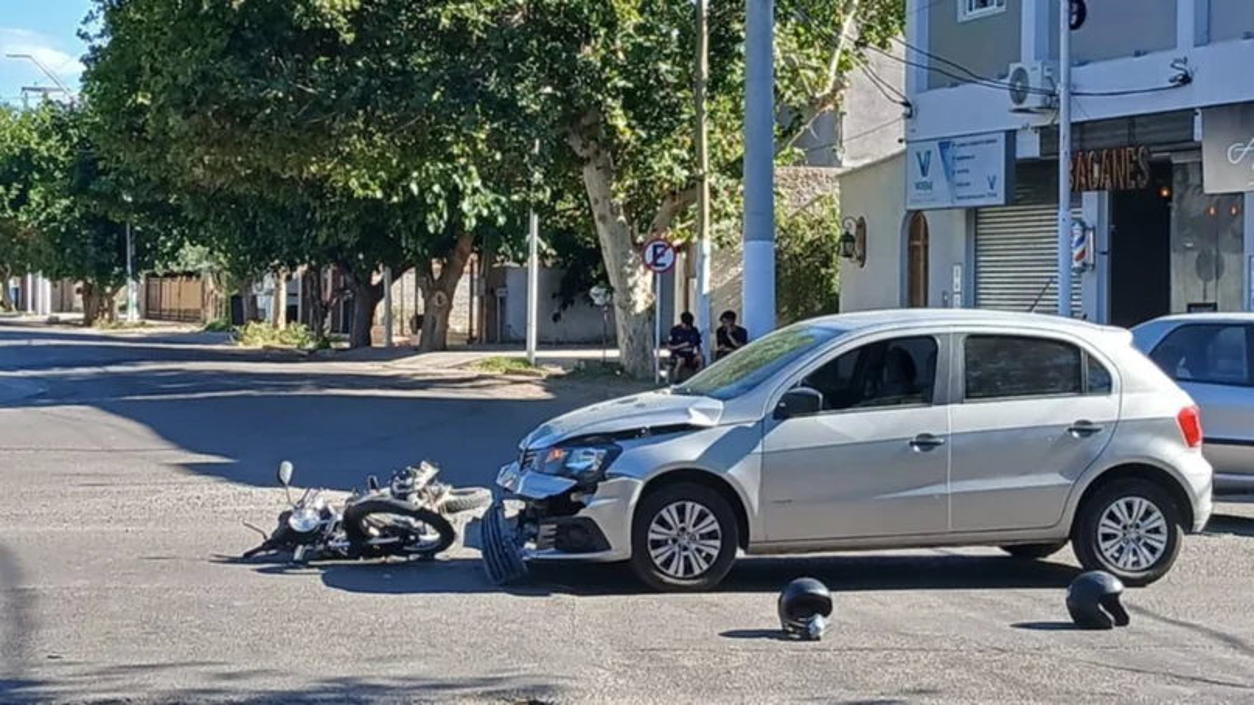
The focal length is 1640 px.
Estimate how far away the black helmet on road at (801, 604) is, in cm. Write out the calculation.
Opposite edges: (805, 576), (806, 640)
Real span ≈ 33.7 cm
Apparent span = √((806 − 805)² + (640 − 576)²) = 64 px
Distance = focal length × real span / apparent span = 1640 × 33.7 / 64 = 863.6 cm
